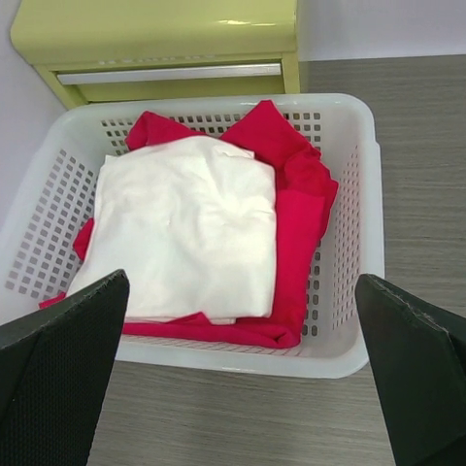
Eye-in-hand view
**The white cloth @ column 185, row 206 stays put; if you carried the white basket @ column 32, row 266 there, would you move it right or left across the image?**
Right.

**Is 10 centimeters forward too far, in the sense that the gripper's fingertips would go past the white basket @ column 32, row 266? Reply YES or NO.**
NO.

